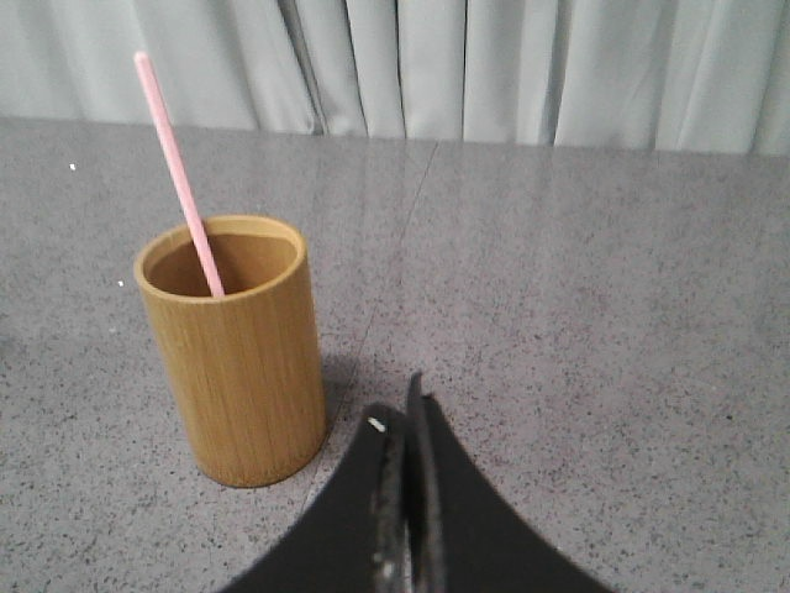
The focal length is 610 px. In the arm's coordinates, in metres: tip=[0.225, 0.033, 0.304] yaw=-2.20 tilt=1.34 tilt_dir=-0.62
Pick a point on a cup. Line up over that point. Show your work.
Cup: at (240, 351)
Spot straight below the gripper: below the image
Gap right in the image ≈ -0.081 m
Gap up in the image ≈ 0.142 m
Image right, in the arm's axes = (cos(yaw), sin(yaw)) = (cos(-2.20), sin(-2.20)) = (-0.589, -0.808)
Image up, in the arm's axes = (-sin(yaw), cos(yaw)) = (0.808, -0.589)
Move = gap right × image right + gap up × image up = -0.081 × (-0.589, -0.808) + 0.142 × (0.808, -0.589) = (0.162, -0.018) m
New position = tip + move = (0.225, 0.033) + (0.162, -0.018) = (0.387, 0.015) m
Distance to move = √(0.162² + (-0.018)²) = 0.163 m
Already lined up (within 0.02 m)? 0.163 ≥ 0.02, so no
